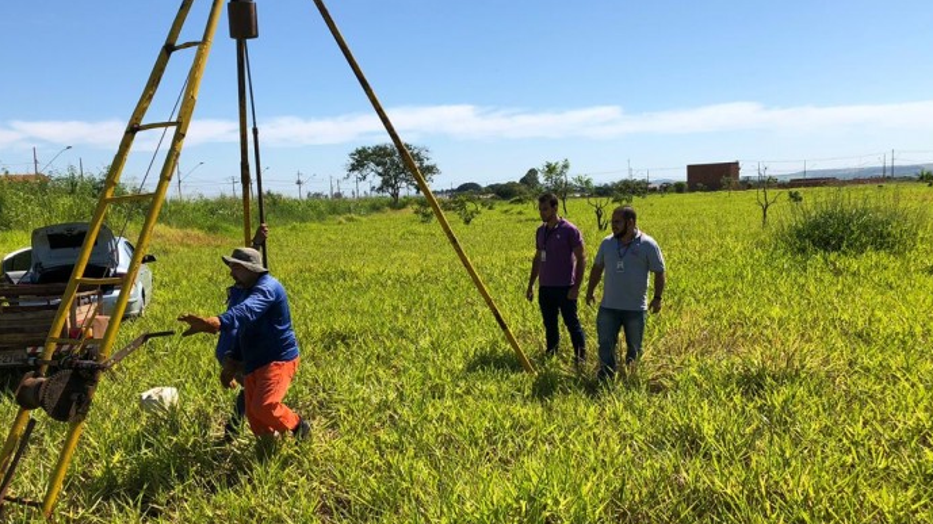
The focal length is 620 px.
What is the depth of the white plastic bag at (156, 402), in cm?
473.2
